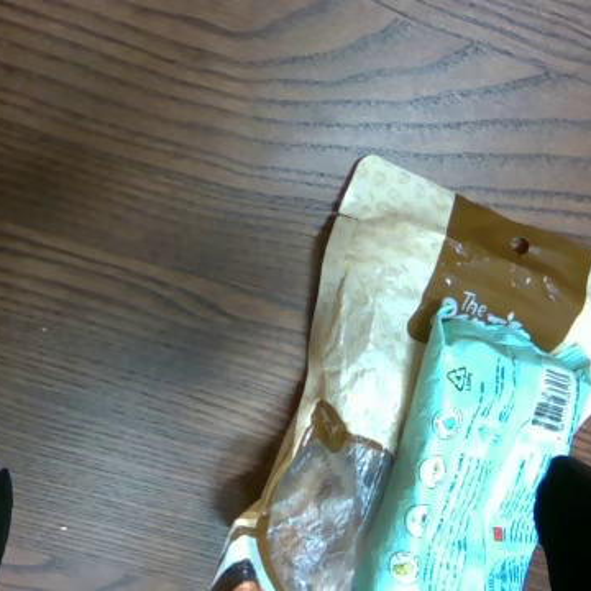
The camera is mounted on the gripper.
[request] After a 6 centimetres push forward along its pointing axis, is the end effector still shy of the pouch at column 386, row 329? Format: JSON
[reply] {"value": true}
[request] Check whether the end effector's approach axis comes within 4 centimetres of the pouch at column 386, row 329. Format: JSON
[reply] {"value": false}
